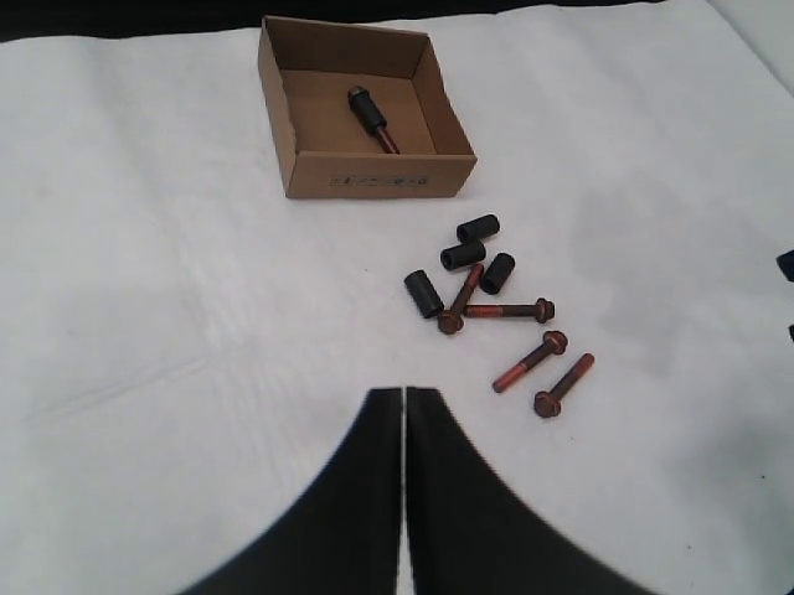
Tell me the distance from the viewpoint to the box. -> Approximately 46.4 centimeters.
narrower than 10 centimeters, the box? -> no
